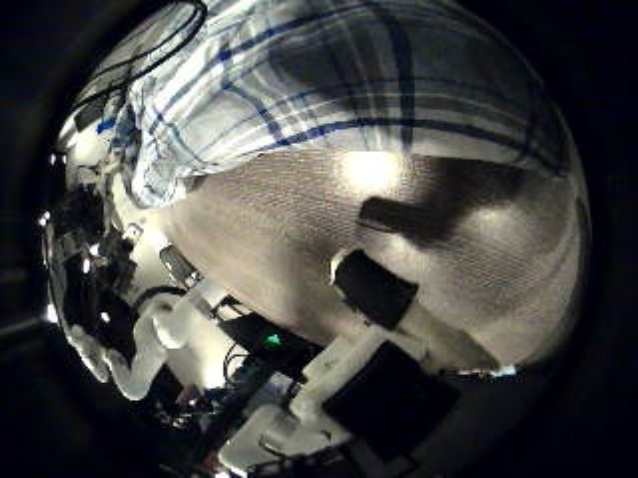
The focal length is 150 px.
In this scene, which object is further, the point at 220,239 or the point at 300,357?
the point at 300,357

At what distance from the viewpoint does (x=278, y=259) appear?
0.425 feet

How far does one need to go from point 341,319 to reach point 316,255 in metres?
0.086

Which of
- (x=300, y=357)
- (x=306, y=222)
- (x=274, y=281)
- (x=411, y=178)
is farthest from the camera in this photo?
(x=300, y=357)

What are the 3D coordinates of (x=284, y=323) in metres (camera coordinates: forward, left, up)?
(0.233, 0.051, -0.152)

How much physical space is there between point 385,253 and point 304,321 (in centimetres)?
16.1

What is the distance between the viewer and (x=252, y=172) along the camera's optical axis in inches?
3.50

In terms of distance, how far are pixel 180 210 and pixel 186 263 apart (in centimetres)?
166.2

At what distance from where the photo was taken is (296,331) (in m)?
0.231

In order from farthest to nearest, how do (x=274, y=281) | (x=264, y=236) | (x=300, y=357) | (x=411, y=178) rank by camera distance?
1. (x=300, y=357)
2. (x=274, y=281)
3. (x=264, y=236)
4. (x=411, y=178)

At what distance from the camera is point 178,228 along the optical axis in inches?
9.61

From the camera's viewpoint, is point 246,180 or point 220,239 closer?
point 246,180

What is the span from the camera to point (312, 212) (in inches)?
3.41

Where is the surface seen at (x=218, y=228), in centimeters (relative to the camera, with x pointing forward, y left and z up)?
(15.1, 10.6, 0.8)

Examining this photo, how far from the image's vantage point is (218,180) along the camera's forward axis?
0.357 feet

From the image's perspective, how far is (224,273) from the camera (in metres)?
0.230

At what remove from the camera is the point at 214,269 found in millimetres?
250

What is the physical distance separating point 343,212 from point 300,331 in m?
0.227

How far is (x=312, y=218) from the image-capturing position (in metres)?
0.089

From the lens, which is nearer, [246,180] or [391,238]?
[391,238]

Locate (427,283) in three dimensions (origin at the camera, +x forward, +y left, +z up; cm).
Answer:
(7.7, -7.1, -3.0)

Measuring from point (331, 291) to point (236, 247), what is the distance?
4.38 inches
